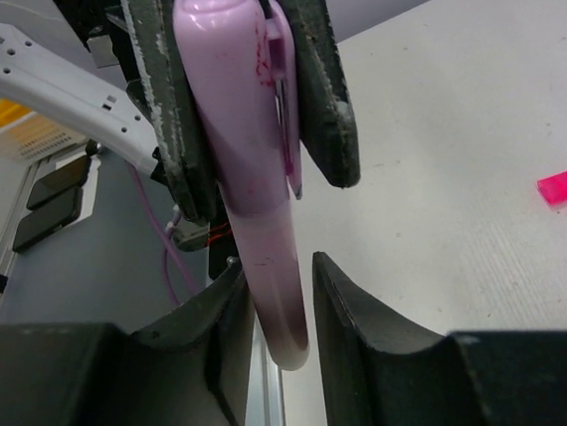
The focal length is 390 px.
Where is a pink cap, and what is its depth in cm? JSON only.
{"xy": [562, 187], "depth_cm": 34.8}
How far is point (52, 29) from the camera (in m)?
0.24
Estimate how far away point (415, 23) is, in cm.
56.0
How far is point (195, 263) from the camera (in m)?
0.50
